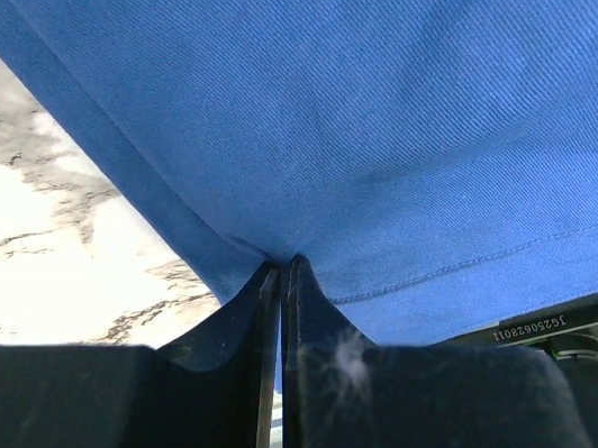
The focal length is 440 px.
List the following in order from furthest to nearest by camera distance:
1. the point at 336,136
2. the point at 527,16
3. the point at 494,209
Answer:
the point at 494,209 > the point at 336,136 > the point at 527,16

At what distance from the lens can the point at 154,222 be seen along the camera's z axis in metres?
0.128

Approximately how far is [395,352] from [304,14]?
0.073 m

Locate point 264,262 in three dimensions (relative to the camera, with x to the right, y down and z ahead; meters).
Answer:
(-0.011, 0.012, 0.138)

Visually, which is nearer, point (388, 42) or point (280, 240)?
point (388, 42)

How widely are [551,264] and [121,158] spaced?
14.5cm

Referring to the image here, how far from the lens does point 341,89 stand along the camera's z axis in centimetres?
9.6

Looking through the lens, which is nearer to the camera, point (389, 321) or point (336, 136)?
point (336, 136)

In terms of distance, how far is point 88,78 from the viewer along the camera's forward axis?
0.095 m

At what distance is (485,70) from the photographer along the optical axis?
0.087m

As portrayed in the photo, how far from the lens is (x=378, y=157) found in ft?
0.352

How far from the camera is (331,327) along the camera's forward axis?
87 millimetres

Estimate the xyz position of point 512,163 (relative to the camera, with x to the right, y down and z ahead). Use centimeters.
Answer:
(5.8, -1.6, 11.8)

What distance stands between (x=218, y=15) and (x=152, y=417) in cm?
7.6

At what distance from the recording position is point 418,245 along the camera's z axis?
0.143m

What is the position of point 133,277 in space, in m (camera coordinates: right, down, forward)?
(-0.056, 0.018, 0.150)

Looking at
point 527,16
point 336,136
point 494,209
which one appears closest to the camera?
point 527,16

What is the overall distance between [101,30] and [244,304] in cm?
6.4

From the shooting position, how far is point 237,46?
9.0cm

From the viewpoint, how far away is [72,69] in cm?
9.3
